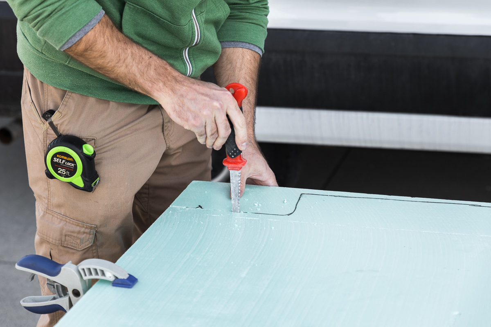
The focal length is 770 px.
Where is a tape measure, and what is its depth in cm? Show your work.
Location: (70, 159)
Edge pixels: (42, 114), (93, 191)
Apparent span = √((93 - 42)² + (191 - 114)²) = 92 px
Actual span ≈ 15.6 cm
Depth = focal length × actual span / apparent span = 770 × 15.6 / 92 = 130.6 cm
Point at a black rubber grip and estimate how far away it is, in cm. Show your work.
Location: (231, 142)
Edge pixels: (232, 157), (240, 107)
Apparent span = √((240 - 232)² + (157 - 107)²) = 51 px
Actual span ≈ 8.7 cm
Depth = focal length × actual span / apparent span = 770 × 8.7 / 51 = 131.4 cm
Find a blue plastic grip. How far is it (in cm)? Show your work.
Location: (41, 265)
Edge pixels: (20, 259), (61, 270)
Apparent span = √((61 - 20)² + (270 - 259)²) = 42 px
Actual span ≈ 6.3 cm
Depth = focal length × actual span / apparent span = 770 × 6.3 / 42 = 115.5 cm
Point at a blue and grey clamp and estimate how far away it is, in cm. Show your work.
Location: (68, 281)
Edge pixels: (21, 300), (137, 279)
Apparent span = √((137 - 21)² + (300 - 279)²) = 118 px
Actual span ≈ 17.6 cm
Depth = focal length × actual span / apparent span = 770 × 17.6 / 118 = 114.8 cm
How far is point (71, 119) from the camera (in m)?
1.33
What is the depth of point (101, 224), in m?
1.37
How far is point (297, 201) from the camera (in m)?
1.36
